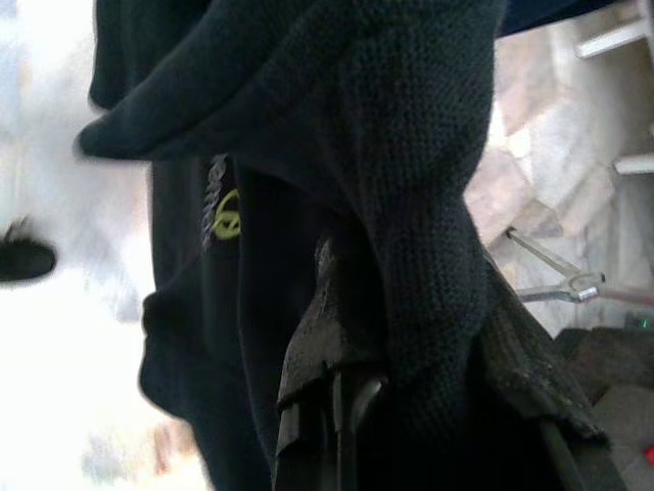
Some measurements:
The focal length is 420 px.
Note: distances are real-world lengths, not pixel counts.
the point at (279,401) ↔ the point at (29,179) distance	0.697m
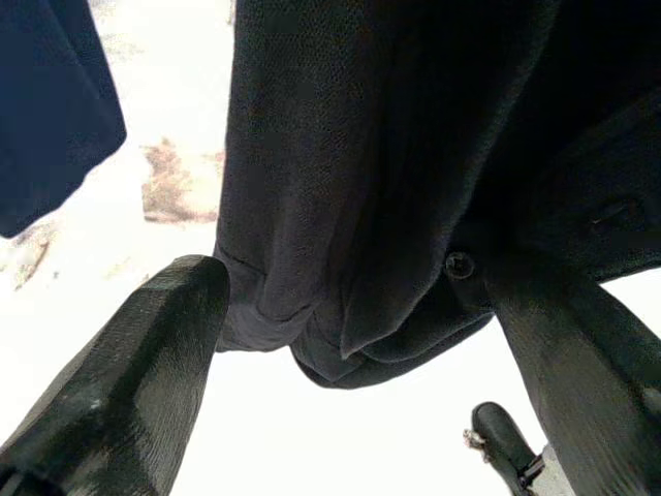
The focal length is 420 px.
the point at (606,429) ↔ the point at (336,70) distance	0.074m
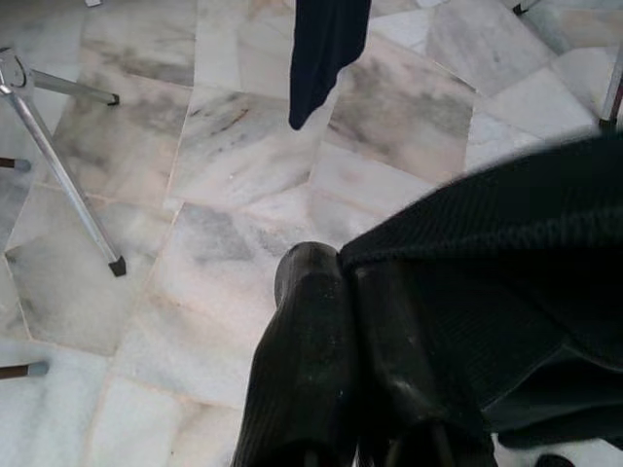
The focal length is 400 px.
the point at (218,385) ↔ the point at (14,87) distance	0.552m
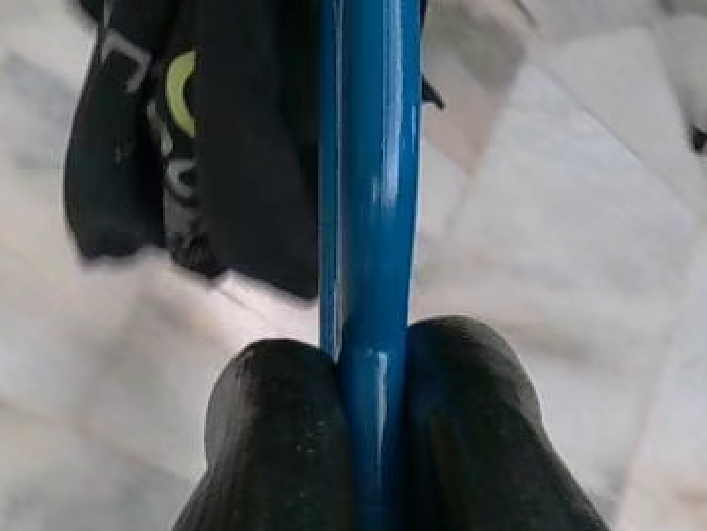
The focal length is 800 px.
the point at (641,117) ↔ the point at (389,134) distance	1.127m
